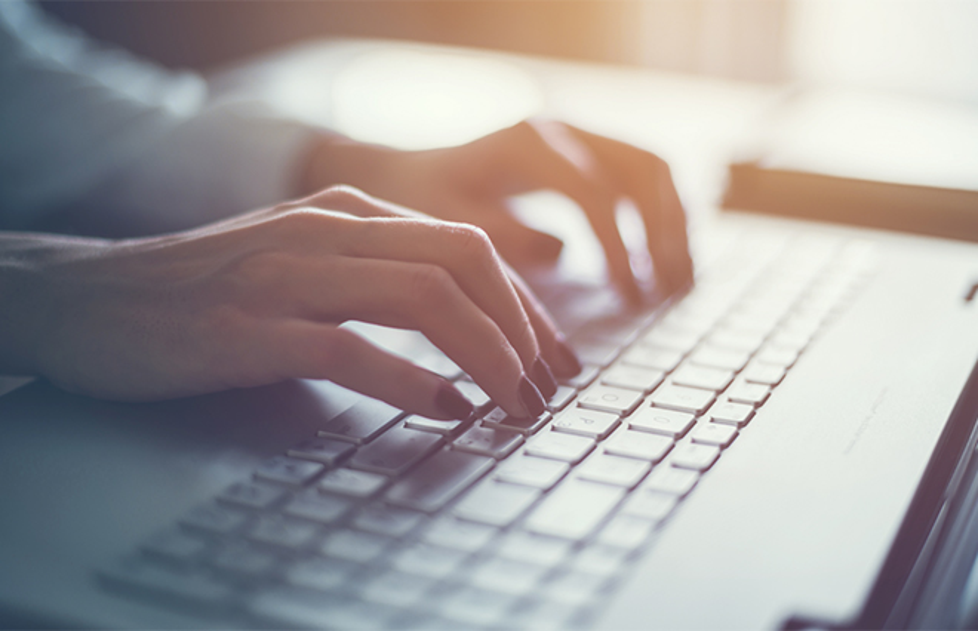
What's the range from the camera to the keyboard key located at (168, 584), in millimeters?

about 287 mm

